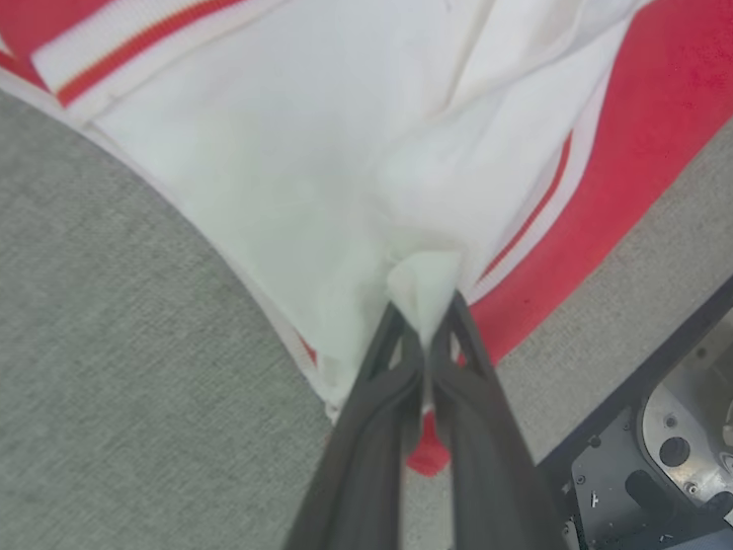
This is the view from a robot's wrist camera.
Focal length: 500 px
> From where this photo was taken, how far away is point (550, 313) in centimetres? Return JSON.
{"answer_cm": 15.8}
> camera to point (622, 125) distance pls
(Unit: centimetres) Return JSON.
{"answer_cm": 14.1}
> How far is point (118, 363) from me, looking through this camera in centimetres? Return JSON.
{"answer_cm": 14.3}
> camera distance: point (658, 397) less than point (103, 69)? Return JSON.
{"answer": false}
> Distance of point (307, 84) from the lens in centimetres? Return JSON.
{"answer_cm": 12.4}
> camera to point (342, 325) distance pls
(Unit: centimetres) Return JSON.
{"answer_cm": 13.3}
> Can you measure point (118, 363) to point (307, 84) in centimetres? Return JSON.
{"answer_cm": 8.9}
